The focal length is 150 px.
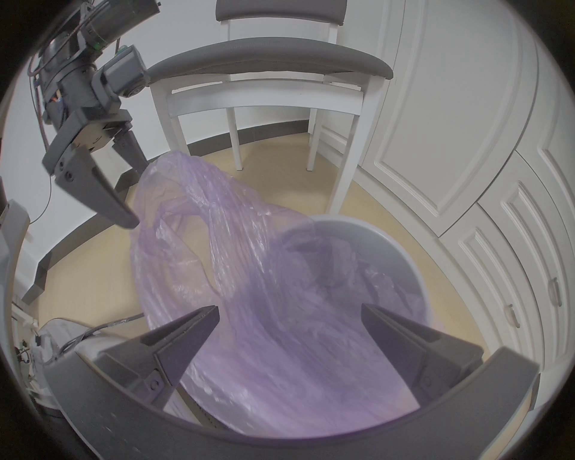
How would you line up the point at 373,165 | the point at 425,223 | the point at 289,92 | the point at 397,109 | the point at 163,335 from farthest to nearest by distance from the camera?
1. the point at 373,165
2. the point at 425,223
3. the point at 397,109
4. the point at 289,92
5. the point at 163,335

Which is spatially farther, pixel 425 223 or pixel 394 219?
pixel 394 219

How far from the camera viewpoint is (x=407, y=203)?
1.518 feet

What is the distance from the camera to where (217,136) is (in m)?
0.72

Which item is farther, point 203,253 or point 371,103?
point 203,253

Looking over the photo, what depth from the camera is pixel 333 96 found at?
0.18 metres

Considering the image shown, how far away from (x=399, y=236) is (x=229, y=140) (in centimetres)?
95.2

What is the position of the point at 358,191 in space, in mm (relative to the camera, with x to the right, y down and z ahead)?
(303, -166, 621)

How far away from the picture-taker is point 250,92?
0.17m

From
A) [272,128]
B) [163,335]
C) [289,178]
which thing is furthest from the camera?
[272,128]

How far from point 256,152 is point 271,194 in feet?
1.19

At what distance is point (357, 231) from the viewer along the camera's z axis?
210mm

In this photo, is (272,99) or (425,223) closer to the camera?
(272,99)

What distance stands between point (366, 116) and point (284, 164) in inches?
21.73

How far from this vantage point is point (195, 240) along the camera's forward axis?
45.2 cm

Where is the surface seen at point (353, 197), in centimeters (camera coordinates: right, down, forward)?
(27.0, -13.5, 59.9)

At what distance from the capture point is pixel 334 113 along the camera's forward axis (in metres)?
0.57

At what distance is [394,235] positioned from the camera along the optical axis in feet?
1.62

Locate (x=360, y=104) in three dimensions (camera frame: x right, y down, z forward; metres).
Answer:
(0.112, -0.194, 0.184)

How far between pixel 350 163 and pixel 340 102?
0.368 feet

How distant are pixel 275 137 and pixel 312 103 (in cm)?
82.8

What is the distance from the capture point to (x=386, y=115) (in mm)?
385

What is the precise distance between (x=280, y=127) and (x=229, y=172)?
484 mm
